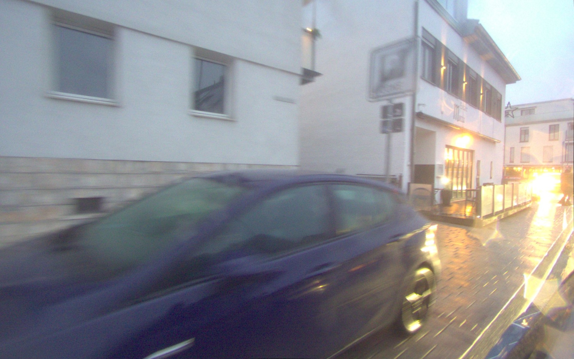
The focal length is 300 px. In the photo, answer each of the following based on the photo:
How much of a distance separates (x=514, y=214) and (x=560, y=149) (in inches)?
1876

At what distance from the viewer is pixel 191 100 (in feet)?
17.5

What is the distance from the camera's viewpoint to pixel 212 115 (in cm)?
562

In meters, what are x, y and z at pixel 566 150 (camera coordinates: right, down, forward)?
(41.74, -3.56, 43.76)

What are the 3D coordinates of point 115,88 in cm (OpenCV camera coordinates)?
(-262, -132, 464)

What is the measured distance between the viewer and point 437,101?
11307 mm

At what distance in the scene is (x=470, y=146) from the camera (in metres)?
14.4

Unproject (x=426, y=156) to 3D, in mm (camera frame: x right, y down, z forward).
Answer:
(5685, -734, 11798)

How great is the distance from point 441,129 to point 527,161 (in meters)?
49.0

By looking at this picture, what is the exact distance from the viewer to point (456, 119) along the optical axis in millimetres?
12746

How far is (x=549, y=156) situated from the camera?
149ft

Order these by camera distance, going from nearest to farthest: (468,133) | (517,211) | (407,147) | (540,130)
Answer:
(407,147) → (517,211) → (468,133) → (540,130)

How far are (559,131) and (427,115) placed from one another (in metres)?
50.4

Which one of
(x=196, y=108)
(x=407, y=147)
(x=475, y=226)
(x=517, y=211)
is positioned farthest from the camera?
(x=517, y=211)

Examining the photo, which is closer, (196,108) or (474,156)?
(196,108)

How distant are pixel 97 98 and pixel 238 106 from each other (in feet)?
7.52

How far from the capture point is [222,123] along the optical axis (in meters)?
5.51

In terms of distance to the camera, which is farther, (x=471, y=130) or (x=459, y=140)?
(x=471, y=130)

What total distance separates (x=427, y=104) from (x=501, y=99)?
1244cm

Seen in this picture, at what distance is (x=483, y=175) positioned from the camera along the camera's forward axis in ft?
53.0

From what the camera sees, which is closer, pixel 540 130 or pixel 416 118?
pixel 416 118

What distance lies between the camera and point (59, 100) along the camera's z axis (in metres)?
4.05

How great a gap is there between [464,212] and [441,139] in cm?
355
